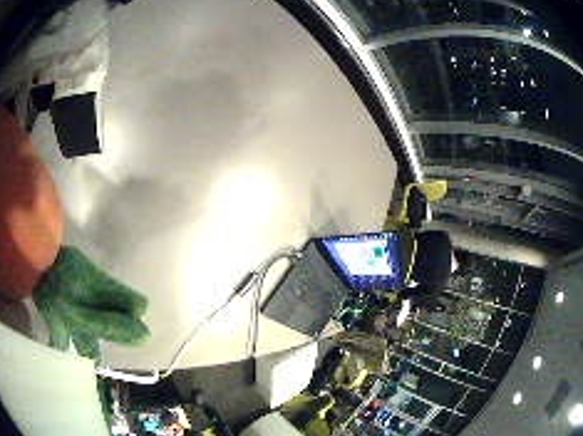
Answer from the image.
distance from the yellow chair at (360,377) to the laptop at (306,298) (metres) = 2.90
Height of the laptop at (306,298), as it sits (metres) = 0.22
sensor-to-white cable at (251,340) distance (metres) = 0.46
